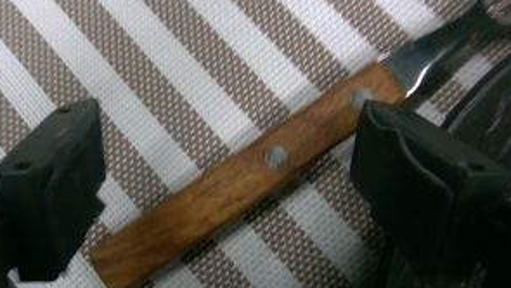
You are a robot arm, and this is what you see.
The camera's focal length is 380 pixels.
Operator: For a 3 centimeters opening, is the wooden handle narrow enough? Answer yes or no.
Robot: yes
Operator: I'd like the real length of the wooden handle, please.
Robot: 10.2 centimeters end to end.
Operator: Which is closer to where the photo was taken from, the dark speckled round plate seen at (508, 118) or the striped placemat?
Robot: The dark speckled round plate is closer.
